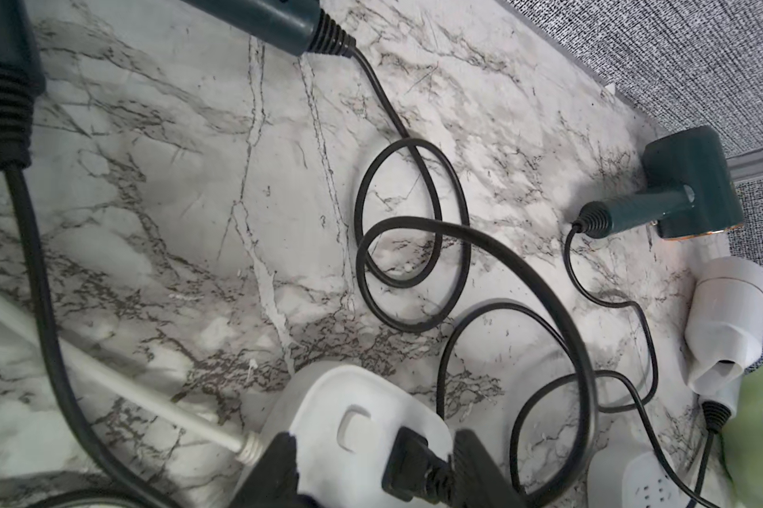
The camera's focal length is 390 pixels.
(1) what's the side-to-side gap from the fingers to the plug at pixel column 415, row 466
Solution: right: 1.7 cm
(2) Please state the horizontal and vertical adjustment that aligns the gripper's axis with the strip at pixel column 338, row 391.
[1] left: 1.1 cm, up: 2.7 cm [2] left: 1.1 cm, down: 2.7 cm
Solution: 2
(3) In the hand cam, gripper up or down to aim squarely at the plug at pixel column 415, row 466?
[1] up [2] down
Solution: 2
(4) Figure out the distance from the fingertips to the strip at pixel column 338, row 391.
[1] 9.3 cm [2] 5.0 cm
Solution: 2
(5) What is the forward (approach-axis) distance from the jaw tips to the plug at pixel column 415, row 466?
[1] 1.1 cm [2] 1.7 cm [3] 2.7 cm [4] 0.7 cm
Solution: 3
